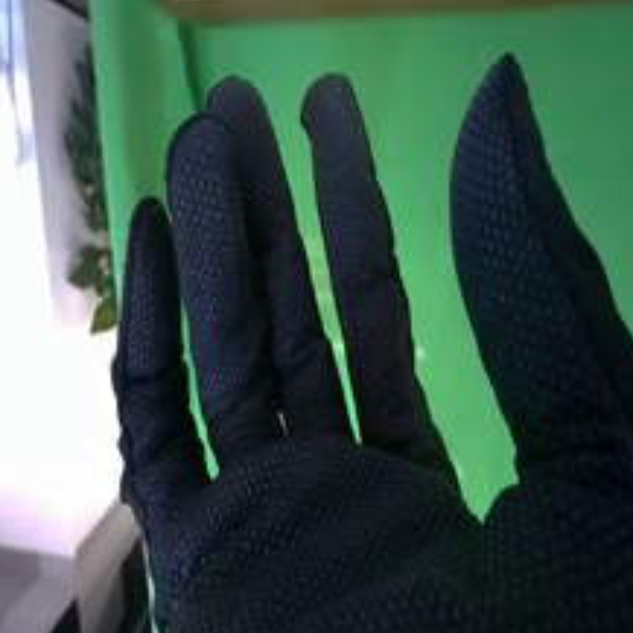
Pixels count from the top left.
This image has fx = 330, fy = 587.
**Question:** How far into the scene is pixel (404, 115), counting from the camera? Answer in feet. A rough figure will do. Number only.
**Answer:** 2

**Question:** Are the camera and pixel (74, 357) less than 4ft apart?
**Answer:** No.

**Question:** Along the viewing direction, how far away is pixel (100, 439)? Answer in feet. A rough figure will do. Number only.
**Answer:** 10

**Question:** Are the camera and pixel (68, 313) less than 20ft apart?
**Answer:** Yes.

**Question:** camera to pixel (345, 51) distance pls
Answer in feet. A rough figure will do. Number only.
**Answer:** 2

**Question:** Camera-to-pixel (4, 266) range? Answer in feet. A rough figure will do. Number only.
**Answer:** 9

